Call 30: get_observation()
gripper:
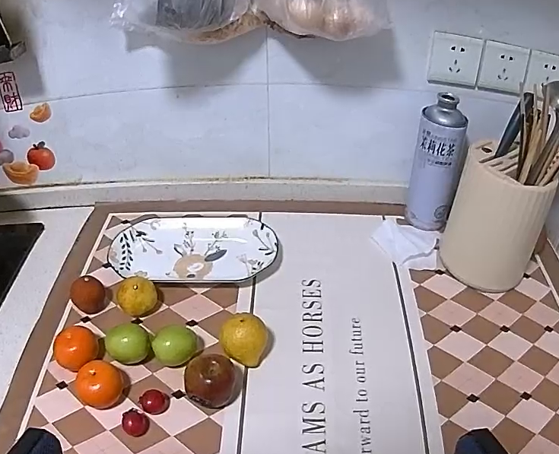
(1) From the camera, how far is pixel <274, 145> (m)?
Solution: 0.841 meters
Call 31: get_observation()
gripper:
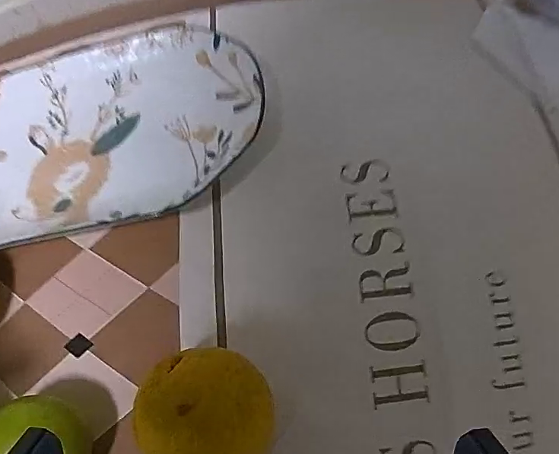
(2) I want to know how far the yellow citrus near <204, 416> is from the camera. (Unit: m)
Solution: 0.166 meters
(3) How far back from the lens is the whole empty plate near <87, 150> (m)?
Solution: 0.297 meters
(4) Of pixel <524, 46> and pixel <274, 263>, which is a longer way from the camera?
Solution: Pixel <524, 46>
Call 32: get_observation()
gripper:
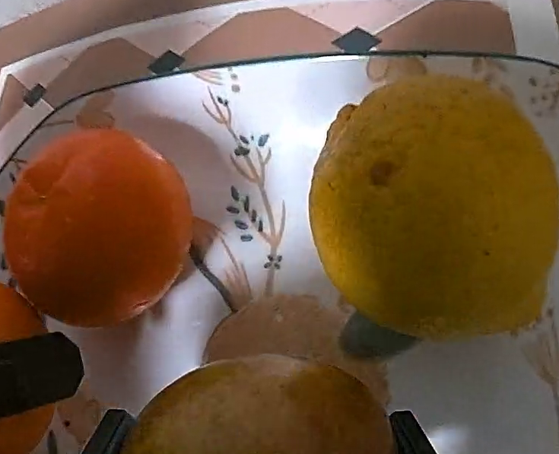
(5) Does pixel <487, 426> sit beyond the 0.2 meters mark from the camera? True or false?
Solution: False
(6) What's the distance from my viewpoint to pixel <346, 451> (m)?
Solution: 0.077 meters
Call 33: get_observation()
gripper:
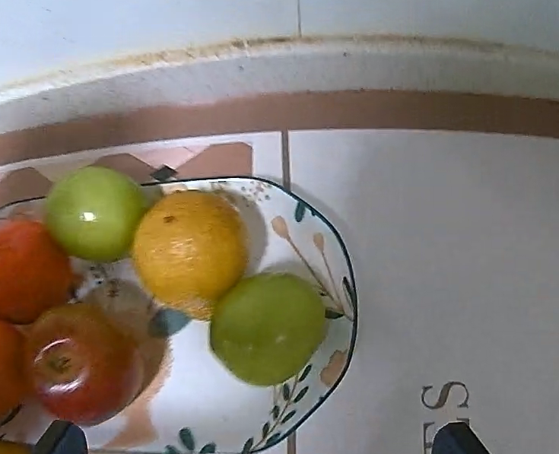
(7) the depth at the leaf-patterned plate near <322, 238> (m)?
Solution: 0.262 meters
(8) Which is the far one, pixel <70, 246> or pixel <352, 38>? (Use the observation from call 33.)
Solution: Pixel <352, 38>
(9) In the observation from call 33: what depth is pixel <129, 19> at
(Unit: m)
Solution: 0.283 meters
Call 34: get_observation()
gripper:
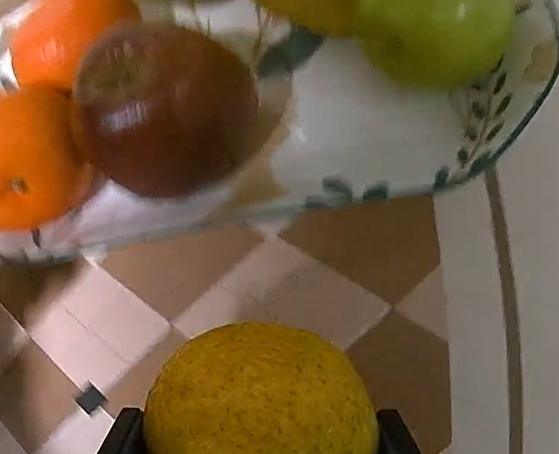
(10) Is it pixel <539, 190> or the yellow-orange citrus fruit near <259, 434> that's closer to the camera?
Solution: The yellow-orange citrus fruit near <259, 434>
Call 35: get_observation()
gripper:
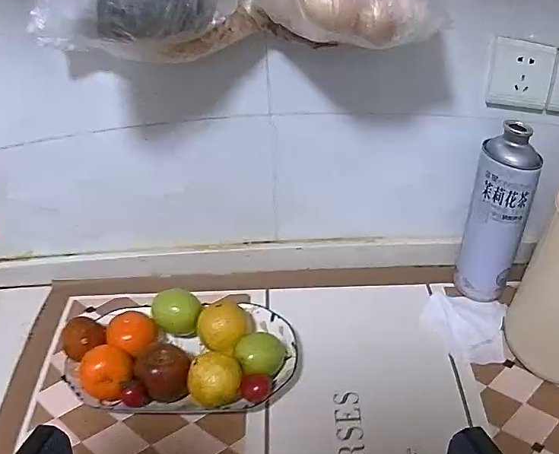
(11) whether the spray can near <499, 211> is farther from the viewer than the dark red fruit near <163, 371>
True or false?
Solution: True
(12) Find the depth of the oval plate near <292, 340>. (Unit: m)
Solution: 0.535 meters
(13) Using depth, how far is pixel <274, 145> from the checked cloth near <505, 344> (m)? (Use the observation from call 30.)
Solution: 0.513 meters
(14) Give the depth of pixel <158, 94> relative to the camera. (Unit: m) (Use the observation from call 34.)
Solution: 0.133 meters
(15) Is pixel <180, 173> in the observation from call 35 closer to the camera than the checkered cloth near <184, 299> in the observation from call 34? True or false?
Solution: False
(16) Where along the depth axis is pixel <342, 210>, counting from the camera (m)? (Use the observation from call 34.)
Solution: 0.170 meters
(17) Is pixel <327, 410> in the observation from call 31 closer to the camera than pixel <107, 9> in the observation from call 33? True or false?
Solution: True
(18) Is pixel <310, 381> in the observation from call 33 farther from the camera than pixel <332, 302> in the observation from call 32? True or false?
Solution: True
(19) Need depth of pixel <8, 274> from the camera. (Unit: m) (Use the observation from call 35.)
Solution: 0.656 meters
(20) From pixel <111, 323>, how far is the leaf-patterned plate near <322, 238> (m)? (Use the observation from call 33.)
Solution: 0.123 meters
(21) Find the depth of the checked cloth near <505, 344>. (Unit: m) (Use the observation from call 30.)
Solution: 0.629 meters
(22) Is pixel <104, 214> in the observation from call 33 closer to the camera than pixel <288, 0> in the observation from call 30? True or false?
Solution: True
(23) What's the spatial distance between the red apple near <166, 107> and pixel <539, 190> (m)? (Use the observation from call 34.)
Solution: 0.128 meters
